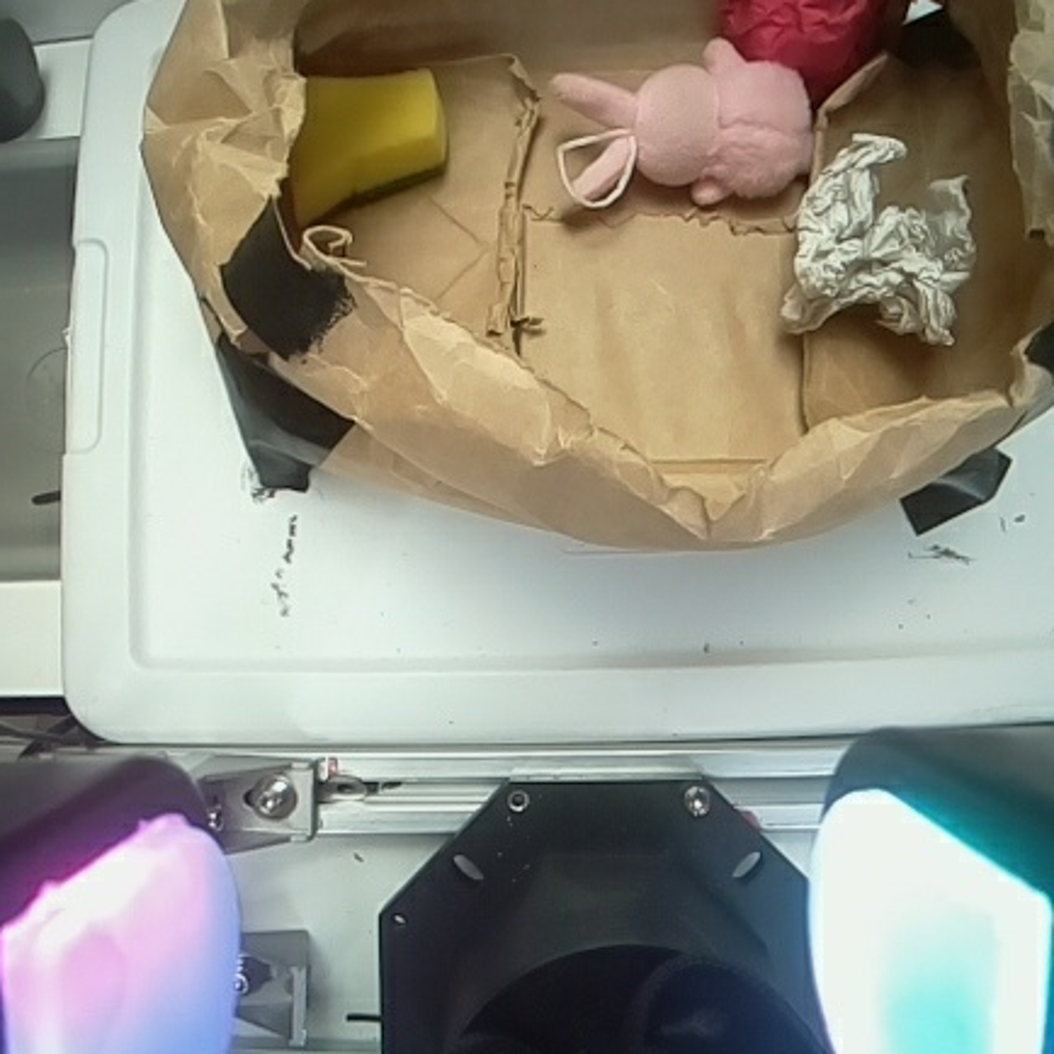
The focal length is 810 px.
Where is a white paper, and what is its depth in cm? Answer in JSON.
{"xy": [877, 239], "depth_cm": 24.3}
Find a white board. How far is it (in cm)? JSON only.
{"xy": [605, 635], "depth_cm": 28.1}
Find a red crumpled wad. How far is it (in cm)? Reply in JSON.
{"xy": [800, 3], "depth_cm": 25.0}
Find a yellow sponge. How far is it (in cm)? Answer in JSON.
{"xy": [367, 137], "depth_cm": 27.0}
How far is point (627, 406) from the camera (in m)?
0.28
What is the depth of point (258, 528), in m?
0.29
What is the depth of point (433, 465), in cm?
19.0
